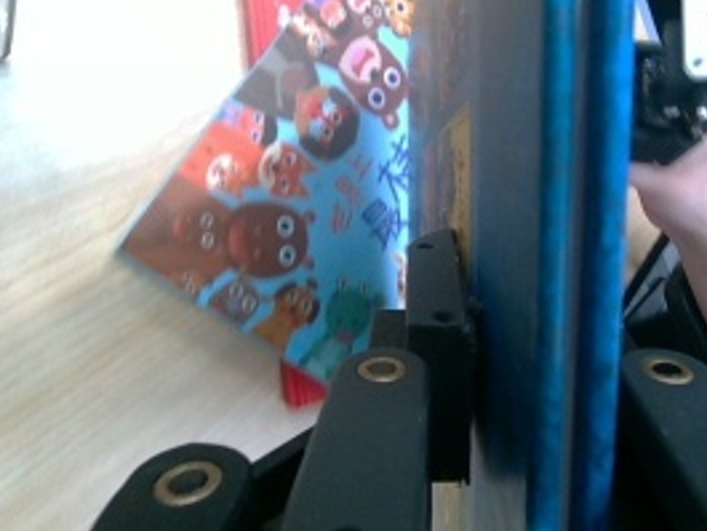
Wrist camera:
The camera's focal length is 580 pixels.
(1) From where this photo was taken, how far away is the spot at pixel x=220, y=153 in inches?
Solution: Roughly 12.0 inches from the viewpoint.
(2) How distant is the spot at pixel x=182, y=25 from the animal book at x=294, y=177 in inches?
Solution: It comes to 3.8 inches.
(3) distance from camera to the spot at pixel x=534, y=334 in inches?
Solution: Looks like 2.4 inches.
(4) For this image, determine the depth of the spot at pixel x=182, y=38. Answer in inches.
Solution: 12.6 inches from the camera.
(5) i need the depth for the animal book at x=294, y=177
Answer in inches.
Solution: Its depth is about 12.8 inches.
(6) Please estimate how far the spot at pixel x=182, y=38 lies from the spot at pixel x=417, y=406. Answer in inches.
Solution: Roughly 11.9 inches in a straight line.
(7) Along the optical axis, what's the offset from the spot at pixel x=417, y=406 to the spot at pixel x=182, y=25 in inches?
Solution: Roughly 9.9 inches.
